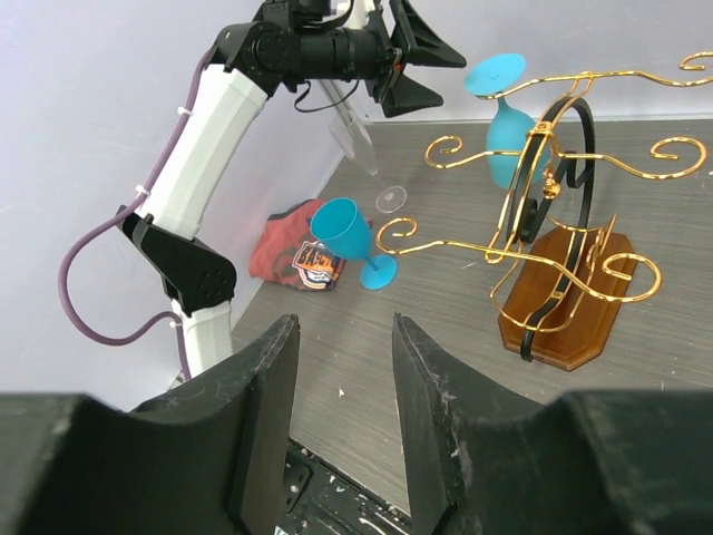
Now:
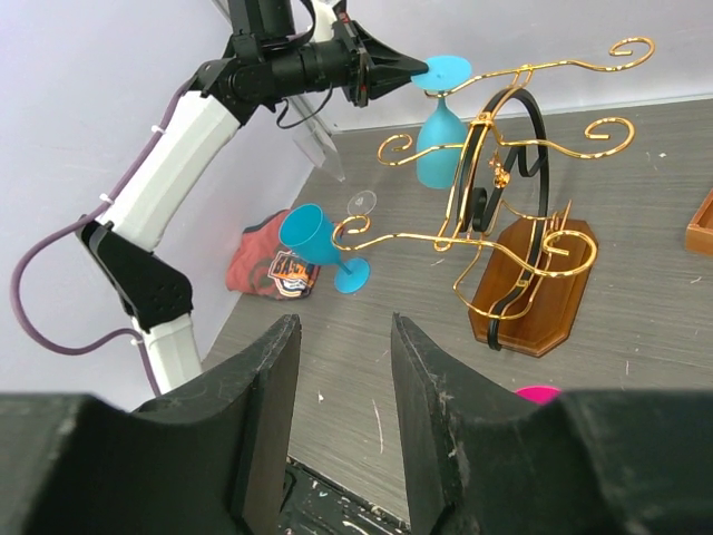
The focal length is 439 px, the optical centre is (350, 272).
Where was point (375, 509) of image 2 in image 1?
[393, 509]
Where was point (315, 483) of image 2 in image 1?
[333, 477]
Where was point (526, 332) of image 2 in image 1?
[558, 345]
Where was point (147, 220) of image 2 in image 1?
[185, 208]
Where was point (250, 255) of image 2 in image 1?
[274, 243]
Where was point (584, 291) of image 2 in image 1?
[620, 307]
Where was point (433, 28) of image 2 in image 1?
[481, 24]
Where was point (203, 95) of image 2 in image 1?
moved
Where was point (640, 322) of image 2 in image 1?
[677, 344]
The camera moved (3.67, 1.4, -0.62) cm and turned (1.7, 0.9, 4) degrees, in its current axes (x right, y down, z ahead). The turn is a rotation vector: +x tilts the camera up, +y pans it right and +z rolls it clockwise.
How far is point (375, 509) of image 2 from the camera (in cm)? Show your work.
In image 1: (393, 509)
Lens distortion: small
Without the rotation = (393, 509) rotated by (-1.7, -0.9, -4) degrees = (404, 522)
Disparity in x = 404 - 375 = 29 px
Pixels from centre = 404 - 350 = 54 px
Depth = (focal length * move right - pixels from centre * move ahead) / disparity = (439 * 3.67 - 54 * (-0.62)) / 29 = (1611.13 - (-33.48)) / 29 = 1644.61 / 29 = 56.7 cm
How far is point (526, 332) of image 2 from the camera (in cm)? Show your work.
In image 1: (558, 345)
Lens distortion: small
Without the rotation = (558, 345) rotated by (-1.7, -0.9, -4) degrees = (556, 343)
Disparity in x = 556 - 526 = 30 px
Pixels from centre = 556 - 350 = 206 px
Depth = (focal length * move right - pixels from centre * move ahead) / disparity = (439 * 3.67 - 206 * (-0.62)) / 30 = (1611.13 - (-127.72)) / 30 = 1738.85 / 30 = 58.0 cm
